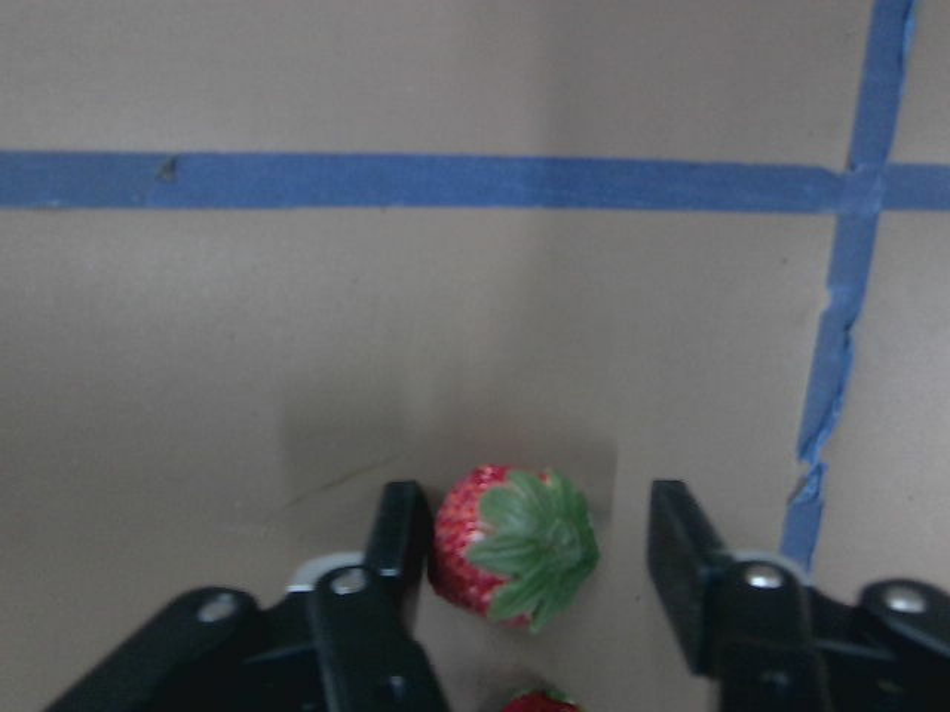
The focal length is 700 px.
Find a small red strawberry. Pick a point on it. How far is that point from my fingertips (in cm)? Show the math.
Where the fingertips would meet: pixel (537, 522), depth ≈ 15.9 cm
Small red strawberry: pixel (515, 545), depth ≈ 12.6 cm
Forward = object depth − fingertip depth = 12.6 − 15.9 = -3.3 cm
Right of the fingertips ≈ -0.6 cm
Down from the fingertips ≈ -0.4 cm
Straight-line distance = √(forward² + right² + down²) = √((-3.3)² + (-0.6)² + (-0.4)²) = 3.4 cm
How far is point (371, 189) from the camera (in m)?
0.131
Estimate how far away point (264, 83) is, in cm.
12.3
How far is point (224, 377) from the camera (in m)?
0.137
